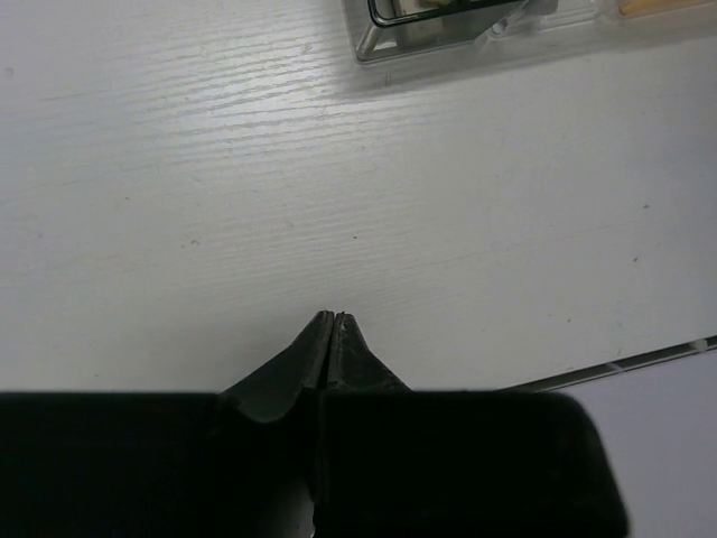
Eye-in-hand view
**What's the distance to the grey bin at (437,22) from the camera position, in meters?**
0.204 m

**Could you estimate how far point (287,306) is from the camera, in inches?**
10.3 in

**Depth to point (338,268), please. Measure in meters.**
0.262 m

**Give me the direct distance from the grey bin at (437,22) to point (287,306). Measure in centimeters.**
16.8 cm

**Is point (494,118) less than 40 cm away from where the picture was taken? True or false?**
true

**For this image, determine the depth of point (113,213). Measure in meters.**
0.240 m

